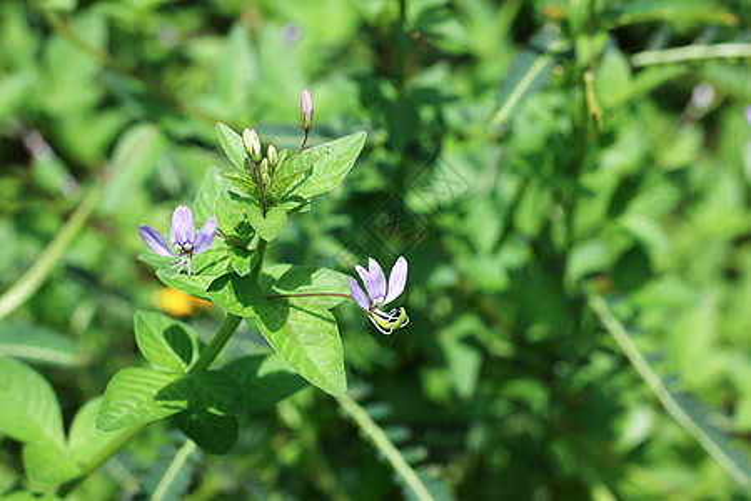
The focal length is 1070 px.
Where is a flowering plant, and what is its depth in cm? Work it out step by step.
Pixel: (247, 294)
Opposite edges: (181, 428), (354, 134)
Span in the image = sqrt((354 - 181)^2 + (428 - 134)^2) = 341 px
True span ≈ 6.8 cm
Distance from the camera = focal length * true span / span in the image = 1070 * 6.8 / 341 = 21.3 cm
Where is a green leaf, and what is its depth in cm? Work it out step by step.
Pixel: (306, 343)
Opposite edges: (266, 303), (346, 389)
Span in the image = sqrt((346 - 266)^2 + (389 - 303)^2) = 117 px
True span ≈ 2.3 cm
Distance from the camera = focal length * true span / span in the image = 1070 * 2.3 / 117 = 21.0 cm
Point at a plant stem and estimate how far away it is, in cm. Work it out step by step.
Pixel: (309, 294)
Opposite edges: (266, 296), (351, 296)
Span in the image = 351 - 266 = 85 px
True span ≈ 1.7 cm
Distance from the camera = focal length * true span / span in the image = 1070 * 1.7 / 85 = 21.4 cm
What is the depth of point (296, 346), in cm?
21.0
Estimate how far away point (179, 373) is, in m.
0.23
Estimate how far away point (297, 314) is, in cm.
21.6
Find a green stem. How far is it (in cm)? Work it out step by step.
Pixel: (227, 321)
Opposite edges: (194, 373), (267, 242)
Span in the image = sqrt((267 - 194)^2 + (373 - 242)^2) = 150 px
True span ≈ 3.1 cm
Distance from the camera = focal length * true span / span in the image = 1070 * 3.1 / 150 = 22.1 cm
